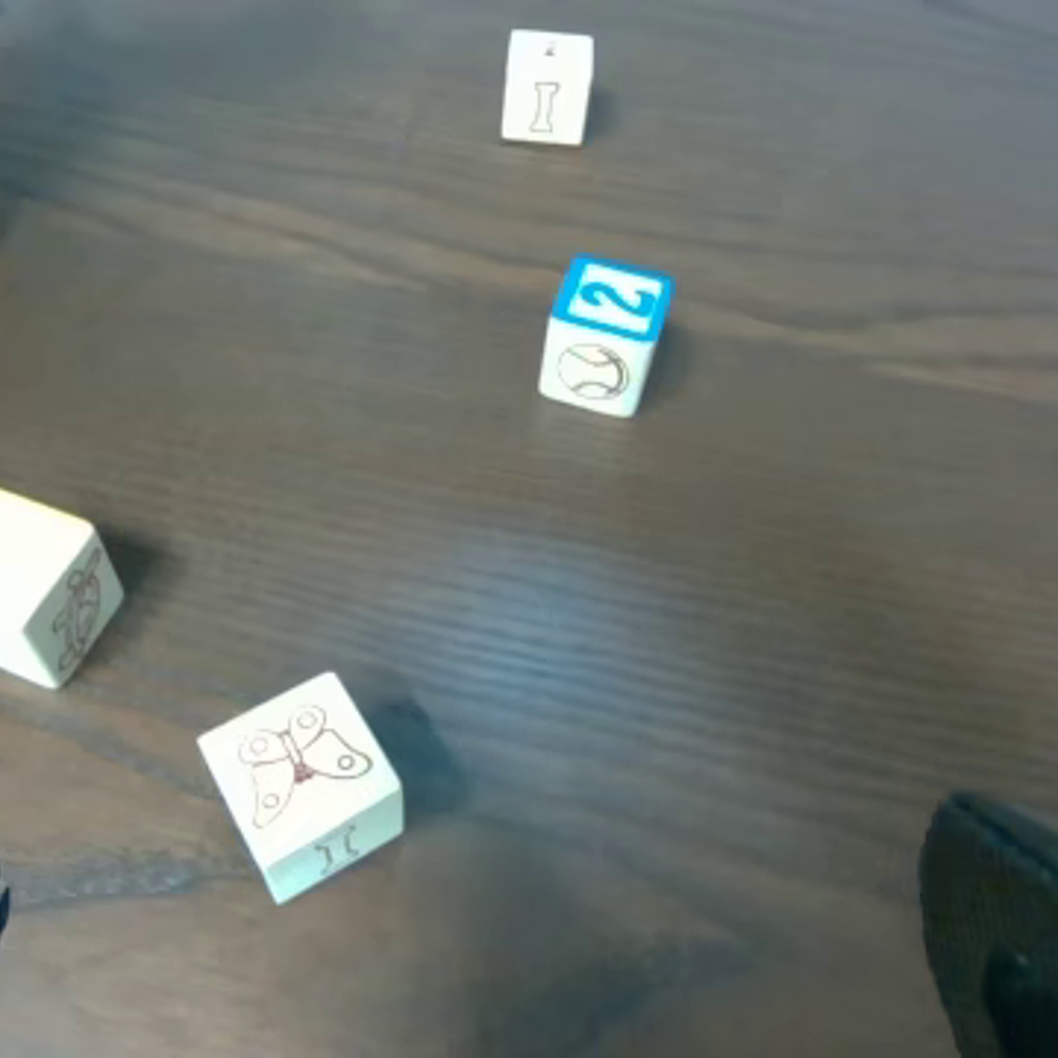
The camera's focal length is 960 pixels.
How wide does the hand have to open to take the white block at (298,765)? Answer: about 3.0 centimeters
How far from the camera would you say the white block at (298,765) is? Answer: about 18.4 centimeters
